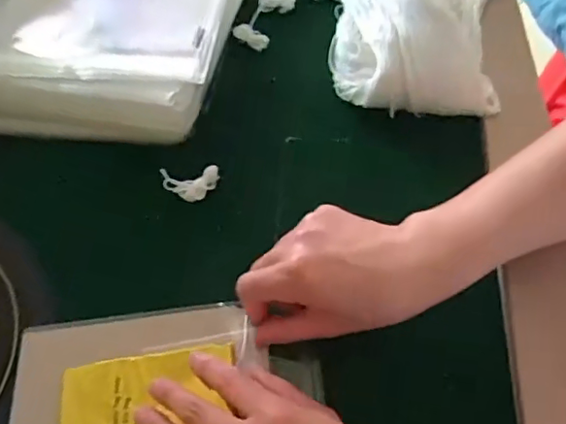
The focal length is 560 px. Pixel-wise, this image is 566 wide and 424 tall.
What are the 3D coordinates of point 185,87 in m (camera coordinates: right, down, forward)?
(-0.076, -0.098, 0.445)

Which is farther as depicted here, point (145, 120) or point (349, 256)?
point (145, 120)

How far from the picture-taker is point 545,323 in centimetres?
35.7

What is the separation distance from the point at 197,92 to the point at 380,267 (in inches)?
8.55

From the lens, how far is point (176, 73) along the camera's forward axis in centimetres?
45.5

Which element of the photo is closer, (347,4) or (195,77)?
(195,77)

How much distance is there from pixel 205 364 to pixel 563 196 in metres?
0.243

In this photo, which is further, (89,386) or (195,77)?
(195,77)

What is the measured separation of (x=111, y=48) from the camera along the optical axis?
1.576 ft

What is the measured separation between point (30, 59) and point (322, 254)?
0.320 meters

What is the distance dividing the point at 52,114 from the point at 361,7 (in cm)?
27.3

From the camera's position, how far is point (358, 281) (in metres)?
0.313

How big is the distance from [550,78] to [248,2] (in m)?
0.641

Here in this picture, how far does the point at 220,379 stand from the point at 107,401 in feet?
0.254

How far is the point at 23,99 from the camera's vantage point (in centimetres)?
46.4

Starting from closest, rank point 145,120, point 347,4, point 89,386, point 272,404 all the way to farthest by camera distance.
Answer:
point 272,404
point 89,386
point 145,120
point 347,4

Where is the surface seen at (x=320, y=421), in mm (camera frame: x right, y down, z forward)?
(21, 112, 303)

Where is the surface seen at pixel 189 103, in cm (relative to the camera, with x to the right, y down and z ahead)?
(-7.3, -8.6, 44.5)

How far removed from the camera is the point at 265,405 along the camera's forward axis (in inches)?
12.23

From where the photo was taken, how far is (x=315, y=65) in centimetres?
52.4

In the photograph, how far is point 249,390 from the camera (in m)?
0.323

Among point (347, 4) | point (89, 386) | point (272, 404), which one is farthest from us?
point (347, 4)

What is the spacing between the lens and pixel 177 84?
0.447 m
